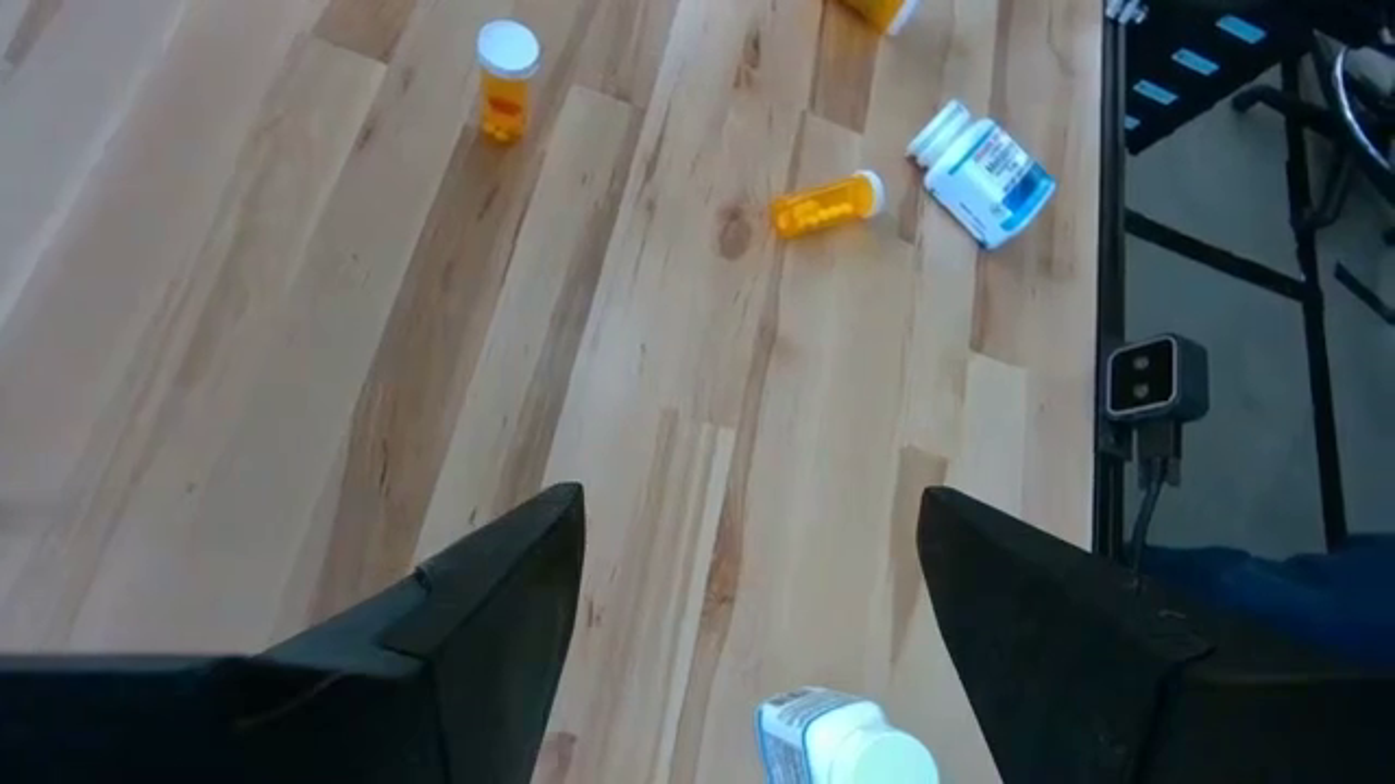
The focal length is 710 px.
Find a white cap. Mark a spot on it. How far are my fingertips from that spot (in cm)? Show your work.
Where the fingertips would meet: at (767, 521), depth ≈ 11.0 cm
White cap: at (506, 46), depth ≈ 31.2 cm
Forward = object depth - fingertip depth = 31.2 - 11.0 = 20.2 cm
Right of the fingertips ≈ -9.7 cm
Down from the fingertips ≈ -17.5 cm
Straight-line distance = sqrt(forward^2 + right^2 + down^2) = sqrt(20.2^2 + (-9.7)^2 + (-17.5)^2) = 28.4 cm
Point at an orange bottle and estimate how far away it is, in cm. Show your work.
Location: (840, 203)
Edges: (772, 224), (882, 188)
Span in pixels = sqrt((882 - 772)^2 + (224 - 188)^2) = 116 px
True span ≈ 6.8 cm
Distance from the camera = focal length * true span / span in pixels = 710 * 6.8 / 116 = 41.6 cm
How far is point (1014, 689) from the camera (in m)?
0.082
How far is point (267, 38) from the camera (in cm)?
34.3
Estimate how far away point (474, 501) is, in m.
0.319
